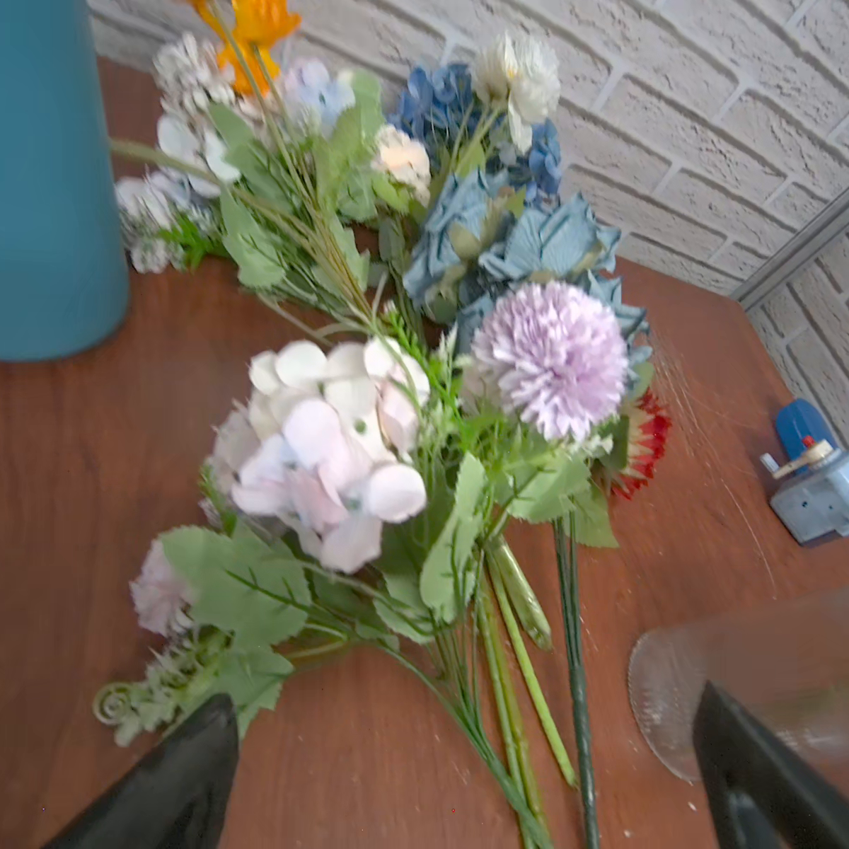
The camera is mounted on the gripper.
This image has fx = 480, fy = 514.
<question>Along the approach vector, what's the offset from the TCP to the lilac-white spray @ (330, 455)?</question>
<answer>around 3.0 inches</answer>
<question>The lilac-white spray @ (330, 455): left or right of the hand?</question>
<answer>left</answer>
